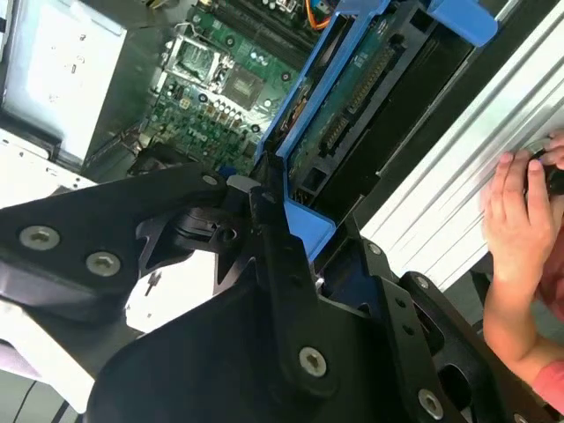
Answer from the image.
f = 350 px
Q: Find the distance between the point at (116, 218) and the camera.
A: 7.8 cm
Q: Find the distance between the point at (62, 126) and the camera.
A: 31.2 cm
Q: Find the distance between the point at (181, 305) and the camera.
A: 64.3 cm
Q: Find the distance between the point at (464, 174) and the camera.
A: 49.0 cm
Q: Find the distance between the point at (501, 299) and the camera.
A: 55.9 cm
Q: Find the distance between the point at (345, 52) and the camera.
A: 13.0 cm
